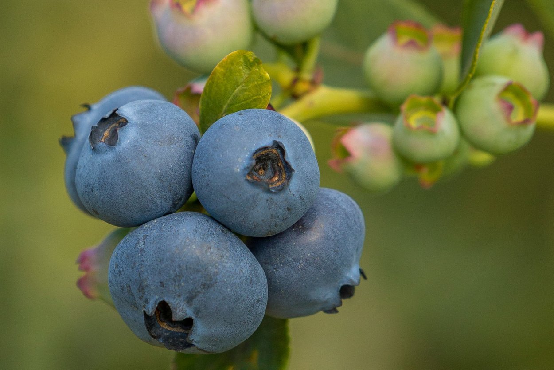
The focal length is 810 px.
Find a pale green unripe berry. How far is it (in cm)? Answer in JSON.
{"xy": [403, 63], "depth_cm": 10.5}
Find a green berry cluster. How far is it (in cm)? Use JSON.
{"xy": [429, 111], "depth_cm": 10.3}
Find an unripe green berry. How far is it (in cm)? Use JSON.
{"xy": [496, 113], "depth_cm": 10.0}
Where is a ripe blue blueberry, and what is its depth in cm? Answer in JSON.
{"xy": [188, 284], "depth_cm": 7.9}
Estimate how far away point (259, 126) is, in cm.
8.1
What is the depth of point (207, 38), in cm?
9.9
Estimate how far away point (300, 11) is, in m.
0.10
